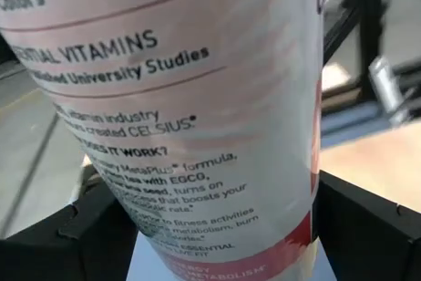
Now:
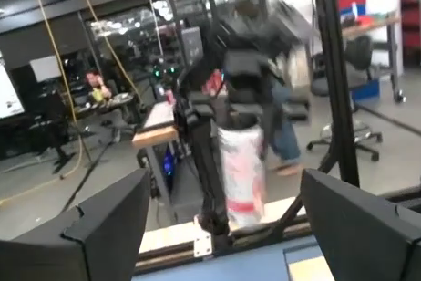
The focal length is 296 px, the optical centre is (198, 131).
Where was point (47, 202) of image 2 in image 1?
[40, 110]
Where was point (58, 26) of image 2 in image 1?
out of view
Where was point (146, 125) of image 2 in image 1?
hidden
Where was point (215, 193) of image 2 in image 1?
hidden
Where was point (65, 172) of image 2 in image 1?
hidden
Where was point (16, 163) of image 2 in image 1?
[0, 74]
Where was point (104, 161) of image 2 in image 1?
hidden
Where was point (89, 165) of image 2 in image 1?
hidden
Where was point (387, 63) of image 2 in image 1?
out of view
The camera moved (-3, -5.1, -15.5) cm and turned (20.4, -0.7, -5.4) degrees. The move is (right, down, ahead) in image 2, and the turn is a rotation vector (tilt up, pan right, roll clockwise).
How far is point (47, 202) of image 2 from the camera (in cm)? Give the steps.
Same point in image 1: (40, 110)
Lens distortion: small
Without the rotation = (40, 110) rotated by (-20.4, 0.7, 5.4) degrees = (38, 202)
Parallax in x = 38 − 47 = -9 px, too small to triangulate
Estimated depth ≈ 327.7 cm
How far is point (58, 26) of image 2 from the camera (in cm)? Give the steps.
Same point in image 1: out of view, so can't triangulate
Estimated depth ≈ 409.0 cm
